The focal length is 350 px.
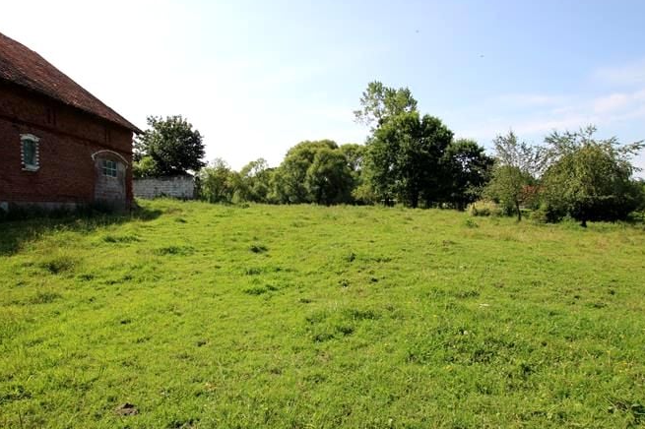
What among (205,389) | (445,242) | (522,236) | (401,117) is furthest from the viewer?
(401,117)

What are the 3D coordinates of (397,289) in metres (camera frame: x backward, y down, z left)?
(-6.98, 1.50, -1.49)

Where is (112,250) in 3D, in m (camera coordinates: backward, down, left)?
(-9.48, 0.96, 5.59)

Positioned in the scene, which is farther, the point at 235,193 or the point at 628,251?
the point at 235,193

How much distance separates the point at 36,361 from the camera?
4.30 m

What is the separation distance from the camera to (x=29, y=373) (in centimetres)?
408

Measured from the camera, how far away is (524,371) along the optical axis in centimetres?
429

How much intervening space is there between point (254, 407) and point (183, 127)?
39276mm

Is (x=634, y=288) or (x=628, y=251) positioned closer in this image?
(x=634, y=288)

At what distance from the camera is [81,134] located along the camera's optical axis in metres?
16.1

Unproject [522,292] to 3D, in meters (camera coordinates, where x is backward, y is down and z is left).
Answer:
(-7.07, 1.58, -4.04)

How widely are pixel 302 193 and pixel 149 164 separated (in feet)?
61.9

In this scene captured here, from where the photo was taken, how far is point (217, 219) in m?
15.3

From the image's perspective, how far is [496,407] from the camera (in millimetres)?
3620

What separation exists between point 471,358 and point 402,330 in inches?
40.5

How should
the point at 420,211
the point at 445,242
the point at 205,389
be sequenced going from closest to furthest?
the point at 205,389 → the point at 445,242 → the point at 420,211

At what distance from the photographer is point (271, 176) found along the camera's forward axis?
53617mm

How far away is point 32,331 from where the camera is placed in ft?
16.9

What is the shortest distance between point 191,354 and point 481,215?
26.1 metres

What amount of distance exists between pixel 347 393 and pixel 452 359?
1.60m

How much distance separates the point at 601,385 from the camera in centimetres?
398

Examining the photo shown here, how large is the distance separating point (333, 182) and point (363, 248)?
116ft

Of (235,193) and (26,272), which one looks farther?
(235,193)
